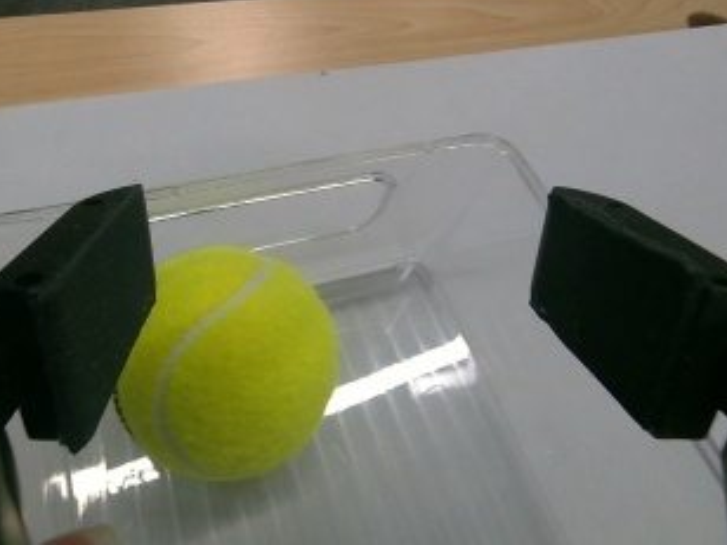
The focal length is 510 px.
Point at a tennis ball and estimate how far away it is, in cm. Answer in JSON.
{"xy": [225, 383], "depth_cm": 12.7}
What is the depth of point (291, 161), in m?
0.25
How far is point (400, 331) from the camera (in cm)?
20.7
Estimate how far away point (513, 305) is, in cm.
22.0
